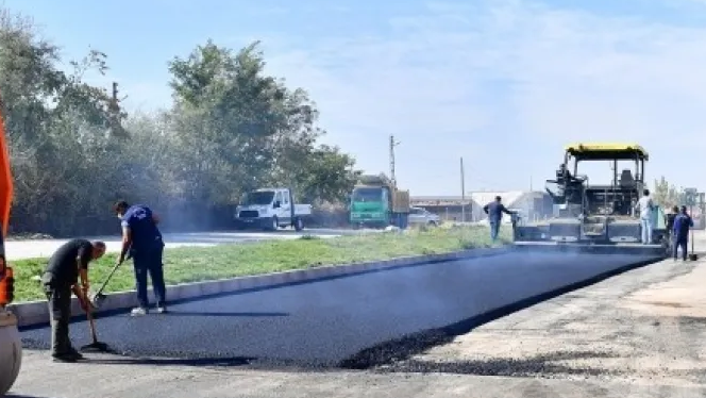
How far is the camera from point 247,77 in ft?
165

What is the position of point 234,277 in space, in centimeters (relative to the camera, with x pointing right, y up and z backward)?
(-182, -120, -1638)

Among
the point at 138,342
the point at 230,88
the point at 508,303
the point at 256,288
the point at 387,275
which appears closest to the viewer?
the point at 138,342

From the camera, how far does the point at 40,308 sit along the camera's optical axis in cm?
1163

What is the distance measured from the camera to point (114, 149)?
34796 mm

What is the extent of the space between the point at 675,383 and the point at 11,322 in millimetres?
4695

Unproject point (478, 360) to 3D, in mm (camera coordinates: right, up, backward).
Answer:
(1039, -1333, -8947)

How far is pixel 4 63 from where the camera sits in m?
31.3

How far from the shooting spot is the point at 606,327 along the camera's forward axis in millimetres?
11397

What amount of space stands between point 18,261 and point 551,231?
13811 millimetres

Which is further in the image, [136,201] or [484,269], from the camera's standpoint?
[136,201]

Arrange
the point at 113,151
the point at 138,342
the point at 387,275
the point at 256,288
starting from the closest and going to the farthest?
the point at 138,342 < the point at 256,288 < the point at 387,275 < the point at 113,151

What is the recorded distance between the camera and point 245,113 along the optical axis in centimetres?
4897

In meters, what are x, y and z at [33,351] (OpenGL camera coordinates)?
(-2.82, -1.35, -9.30)

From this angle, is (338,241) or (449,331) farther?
(338,241)

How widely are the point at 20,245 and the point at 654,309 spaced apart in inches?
694

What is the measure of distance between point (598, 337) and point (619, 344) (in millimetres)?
435

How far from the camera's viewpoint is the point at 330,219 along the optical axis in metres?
53.9

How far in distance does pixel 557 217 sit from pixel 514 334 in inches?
625

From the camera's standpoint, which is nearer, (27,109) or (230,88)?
(27,109)

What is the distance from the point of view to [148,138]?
38915 mm

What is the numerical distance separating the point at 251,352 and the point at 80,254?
170cm

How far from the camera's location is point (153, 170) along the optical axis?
125ft
